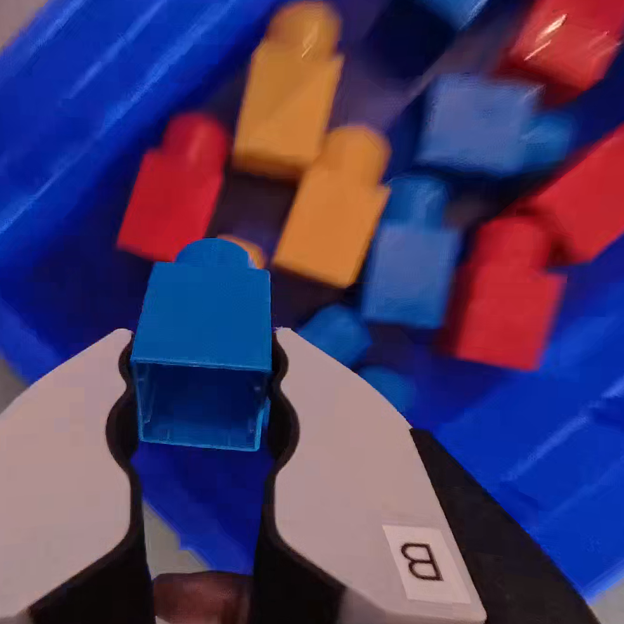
For the spot at pixel 347,38 versus the blue bin at 29,130, closer to the camera is the blue bin at 29,130.
The distance from the camera to the single blue block at 200,328 is 0.11 m.
The depth at the spot at pixel 92,168 is 0.19 m.
In this image, the depth of the spot at pixel 480,321 is roughly 0.22 m.
The camera's distance to the spot at pixel 220,305 comes out to 0.12 m.
Behind the spot at pixel 473,509, at a greater camera distance, sits the spot at pixel 467,337, by 0.13 m.
